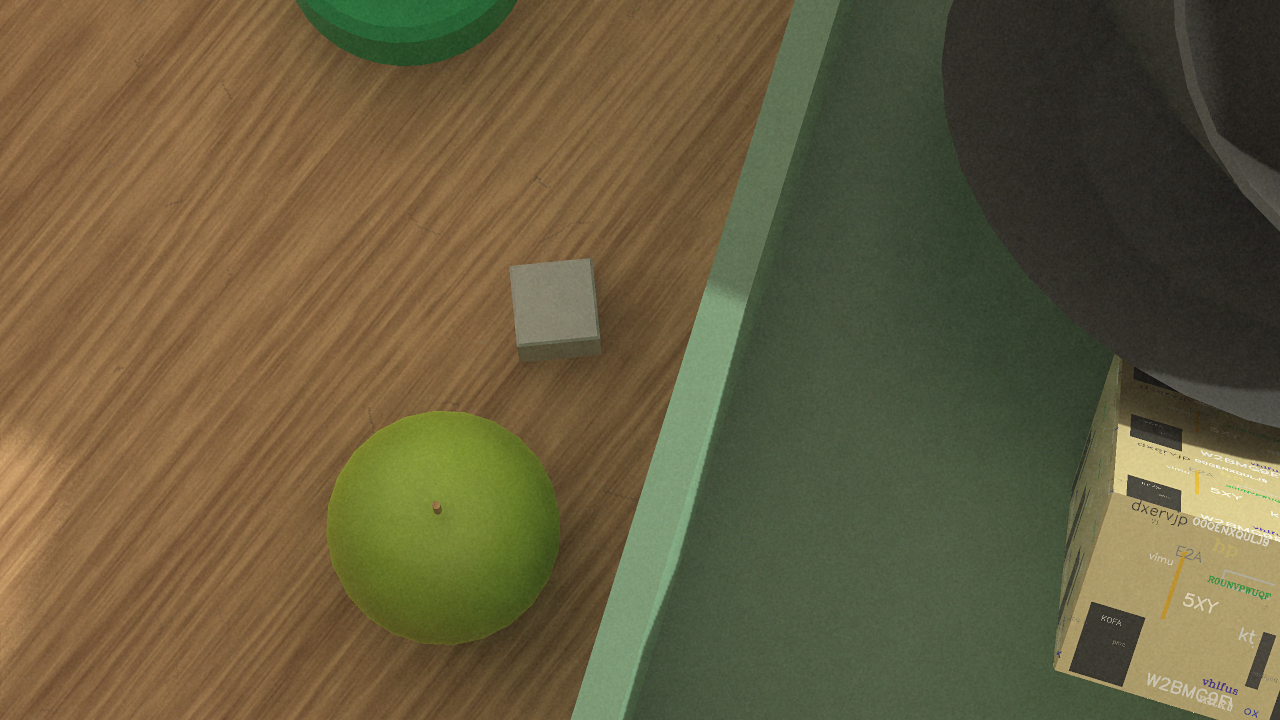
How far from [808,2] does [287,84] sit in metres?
0.206

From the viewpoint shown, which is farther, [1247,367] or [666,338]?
[666,338]

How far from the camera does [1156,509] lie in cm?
101.6

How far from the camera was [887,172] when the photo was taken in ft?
3.967

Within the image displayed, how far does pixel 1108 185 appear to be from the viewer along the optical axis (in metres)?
1.121

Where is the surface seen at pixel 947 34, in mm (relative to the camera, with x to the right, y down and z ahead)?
(94, -100, 1122)

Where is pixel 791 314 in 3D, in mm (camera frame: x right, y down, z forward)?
(50, -15, 1199)

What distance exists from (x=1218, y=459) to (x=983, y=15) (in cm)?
16.2

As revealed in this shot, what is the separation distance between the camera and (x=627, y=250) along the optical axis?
1207 millimetres

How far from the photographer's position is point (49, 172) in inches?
47.73

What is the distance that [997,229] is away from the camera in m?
1.084

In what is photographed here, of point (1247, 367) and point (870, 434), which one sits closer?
point (1247, 367)

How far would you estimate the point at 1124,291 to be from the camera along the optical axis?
3.577 feet

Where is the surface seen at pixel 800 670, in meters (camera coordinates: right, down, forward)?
(0.051, 0.100, 1.176)

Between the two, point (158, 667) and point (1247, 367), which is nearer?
point (1247, 367)

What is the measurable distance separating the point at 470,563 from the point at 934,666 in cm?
16.0

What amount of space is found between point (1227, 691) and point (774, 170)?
20.4cm

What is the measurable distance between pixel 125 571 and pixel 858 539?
23.7 cm

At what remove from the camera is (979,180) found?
3.586ft

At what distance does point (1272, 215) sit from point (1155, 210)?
10.5 centimetres

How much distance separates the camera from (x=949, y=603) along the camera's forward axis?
46.47 inches
